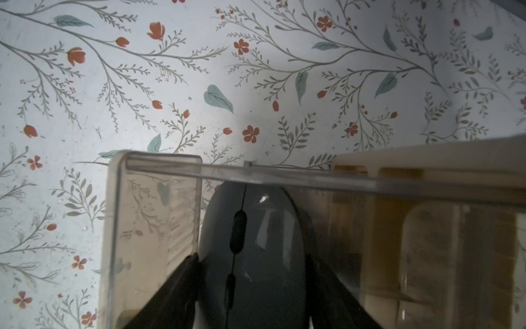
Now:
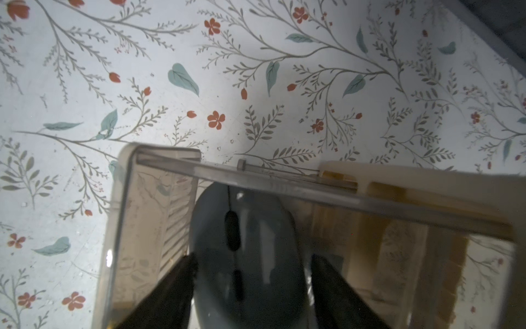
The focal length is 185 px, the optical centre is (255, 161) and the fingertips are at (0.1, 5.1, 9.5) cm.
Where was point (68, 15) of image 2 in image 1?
[116, 55]
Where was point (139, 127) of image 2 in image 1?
[180, 148]
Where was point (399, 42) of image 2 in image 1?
[429, 36]
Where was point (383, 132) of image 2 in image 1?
[423, 129]
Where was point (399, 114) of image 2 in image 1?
[437, 108]
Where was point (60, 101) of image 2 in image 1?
[112, 131]
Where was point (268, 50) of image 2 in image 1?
[295, 61]
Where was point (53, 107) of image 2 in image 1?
[106, 137]
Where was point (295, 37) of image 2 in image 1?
[321, 45]
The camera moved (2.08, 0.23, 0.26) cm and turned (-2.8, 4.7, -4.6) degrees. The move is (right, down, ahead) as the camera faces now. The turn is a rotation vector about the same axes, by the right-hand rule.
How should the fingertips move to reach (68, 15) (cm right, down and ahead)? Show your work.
In image 1: (116, 55)
Lens distortion: small
Without the rotation = (116, 55) rotated by (2.8, -4.7, 4.6) degrees = (96, 22)
Parallax in x = 96 - 68 = 28 px
Pixels from centre = 96 - 255 = -159 px
Depth = (focal length * move right - pixels from centre * move ahead) / parallax = (185 * 2.08 - (-159) * 0.26) / 28 = (384.8 - (-41.34)) / 28 = 426.14 / 28 = 15.2 cm
Right of the camera ≈ -15.4 cm
Down from the camera ≈ -11.2 cm
From the fingertips = (right, down, depth) - fingertips = (-15.4, -11.2, 15.2) - (0.1, 5.1, 9.5) = (-15.5, -16.3, 5.7) cm
Is that point where the fingertips would close? no
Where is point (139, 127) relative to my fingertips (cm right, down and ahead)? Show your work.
In image 1: (180, 148)
Lens distortion: small
Without the rotation = (180, 148) rotated by (2.8, -4.7, 4.6) degrees = (163, 131)
Parallax in x = 163 - 139 = 24 px
Pixels from centre = 163 - 255 = -92 px
Depth = (focal length * move right - pixels from centre * move ahead) / parallax = (185 * 2.08 - (-92) * 0.26) / 24 = (384.8 - (-23.92)) / 24 = 408.72 / 24 = 17.0 cm
Right of the camera ≈ -10.7 cm
Down from the camera ≈ -2.9 cm
From the fingertips = (right, down, depth) - fingertips = (-10.7, -2.9, 17.0) - (0.1, 5.1, 9.5) = (-10.8, -8.0, 7.5) cm
Is that point where the fingertips would close? no
